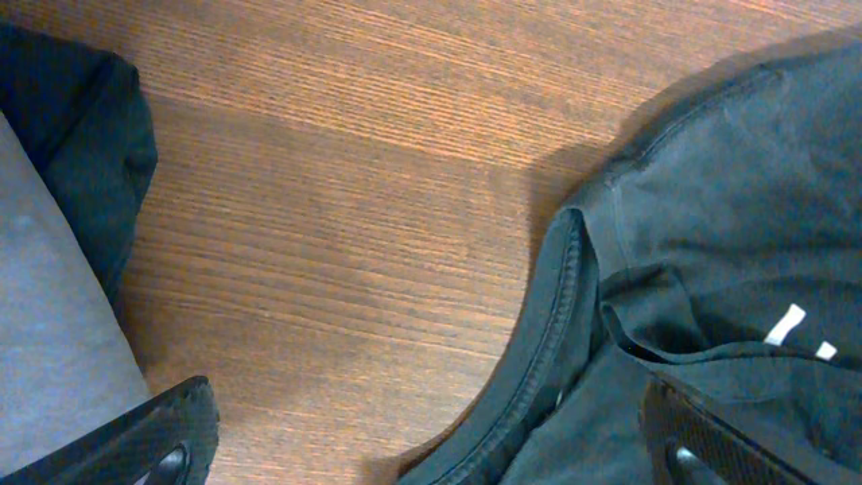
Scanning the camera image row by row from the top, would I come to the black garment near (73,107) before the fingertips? yes
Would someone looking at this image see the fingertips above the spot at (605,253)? no
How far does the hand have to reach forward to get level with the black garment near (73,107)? 4.1 in
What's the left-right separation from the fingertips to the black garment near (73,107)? 5.5 in to the left
